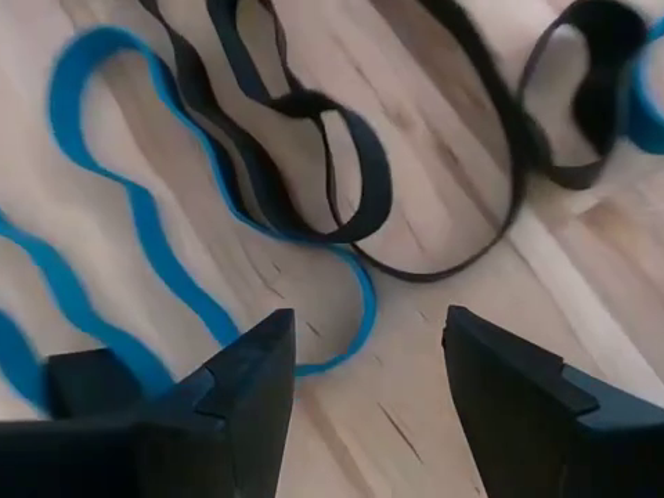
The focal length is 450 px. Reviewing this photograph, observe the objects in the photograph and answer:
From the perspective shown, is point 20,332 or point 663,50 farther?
point 20,332

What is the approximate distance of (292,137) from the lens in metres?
0.158

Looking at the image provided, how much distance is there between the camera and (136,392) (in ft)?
0.460

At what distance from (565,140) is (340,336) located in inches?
3.68

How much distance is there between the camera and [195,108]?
6.34 inches

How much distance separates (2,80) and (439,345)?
20.6 centimetres

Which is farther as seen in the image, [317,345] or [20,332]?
[20,332]

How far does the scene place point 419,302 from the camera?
14.3 centimetres

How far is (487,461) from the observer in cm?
8.3

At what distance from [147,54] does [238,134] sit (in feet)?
0.168

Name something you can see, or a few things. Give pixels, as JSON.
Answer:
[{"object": "blue band", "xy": [158, 252]}, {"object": "black band", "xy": [368, 168]}]

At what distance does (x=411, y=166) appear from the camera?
0.149 meters

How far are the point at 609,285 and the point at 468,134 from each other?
6.3cm

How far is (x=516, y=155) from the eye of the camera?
0.140 m

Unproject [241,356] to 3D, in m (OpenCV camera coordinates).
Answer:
(-0.015, 0.018, 0.076)

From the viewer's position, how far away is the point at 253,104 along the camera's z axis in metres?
0.163

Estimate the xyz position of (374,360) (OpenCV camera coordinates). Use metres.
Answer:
(0.013, 0.035, 0.143)
